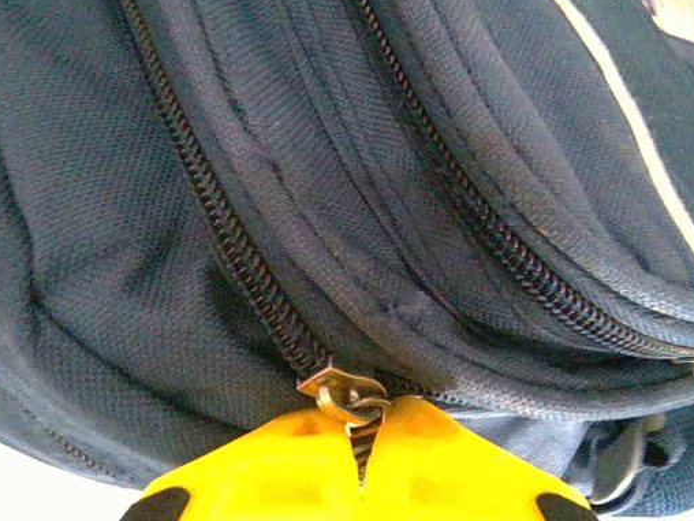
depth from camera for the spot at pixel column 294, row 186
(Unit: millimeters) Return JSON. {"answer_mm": 86}
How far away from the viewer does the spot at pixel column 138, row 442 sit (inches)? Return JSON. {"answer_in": 3.4}
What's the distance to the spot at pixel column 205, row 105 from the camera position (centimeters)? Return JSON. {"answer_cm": 8.3}
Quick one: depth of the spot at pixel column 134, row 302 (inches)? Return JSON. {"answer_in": 3.3}
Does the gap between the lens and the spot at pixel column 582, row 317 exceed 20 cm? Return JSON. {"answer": false}
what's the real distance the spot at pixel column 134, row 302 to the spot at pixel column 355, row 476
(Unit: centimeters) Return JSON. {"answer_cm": 4.4}
